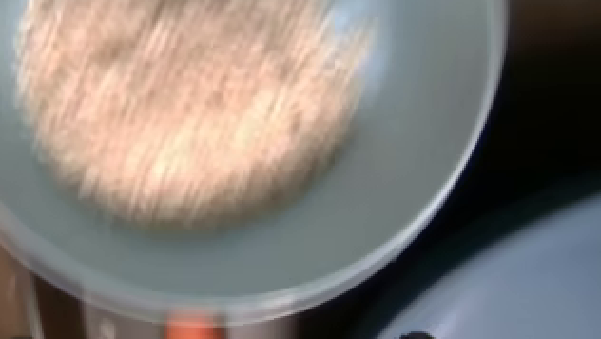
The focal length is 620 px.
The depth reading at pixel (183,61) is 0.153 m.
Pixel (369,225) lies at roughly 0.148 m from the camera.
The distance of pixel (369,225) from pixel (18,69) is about 0.093 m.
